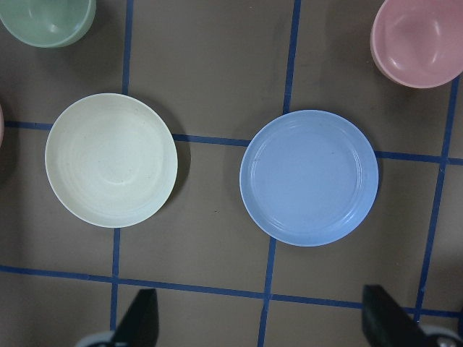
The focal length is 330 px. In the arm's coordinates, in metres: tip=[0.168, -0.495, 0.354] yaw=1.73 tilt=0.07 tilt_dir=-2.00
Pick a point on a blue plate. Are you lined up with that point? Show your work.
Blue plate: at (309, 171)
Going straight down, the gripper lands at: (255, 198)
Offset right in the picture ≈ 0.083 m
Offset up in the picture ≈ 0.039 m
Picture right, in the arm's axes = (cos(yaw), sin(yaw)) = (cos(1.73), sin(1.73)) = (-0.159, 0.987)
Picture up, in the arm's axes = (-sin(yaw), cos(yaw)) = (-0.987, -0.159)
Move = offset right · picture right + offset up · picture up = 0.083 · (-0.159, 0.987) + 0.039 · (-0.987, -0.159) = (-0.052, 0.076) m
Goal = tip + move = (0.168, -0.495) + (-0.052, 0.076) = (0.116, -0.419) m
Distance to move = √((-0.052)² + 0.076²) = 0.092 m
Lined up (within 0.02 m)? 0.092 ≥ 0.02, so no
